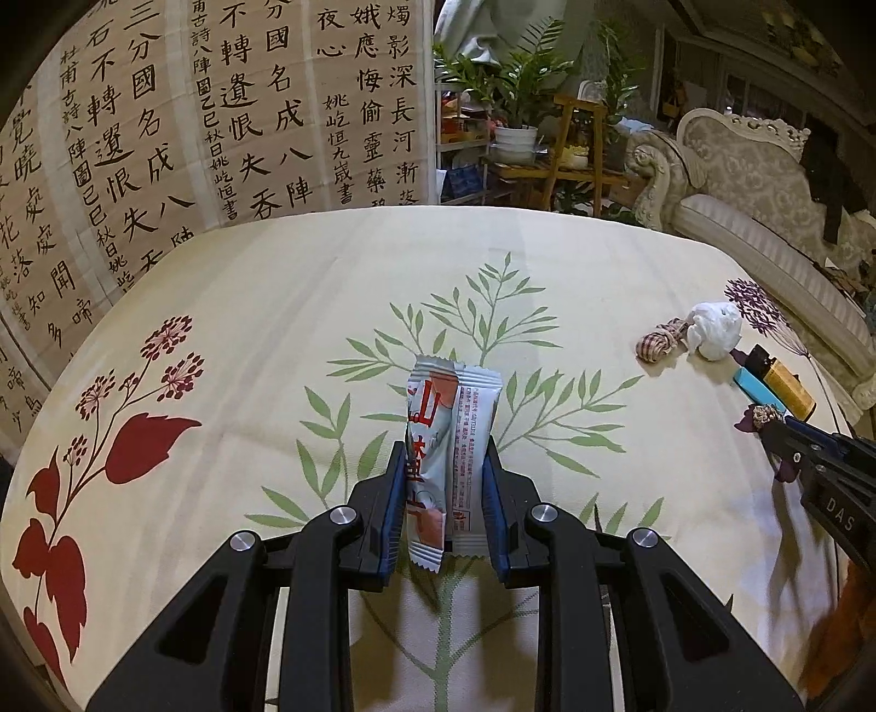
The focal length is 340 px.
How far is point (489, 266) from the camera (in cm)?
25.0
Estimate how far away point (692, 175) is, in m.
1.095
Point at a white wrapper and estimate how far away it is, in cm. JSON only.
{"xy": [433, 382], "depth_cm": 10.7}
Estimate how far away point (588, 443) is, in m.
0.144
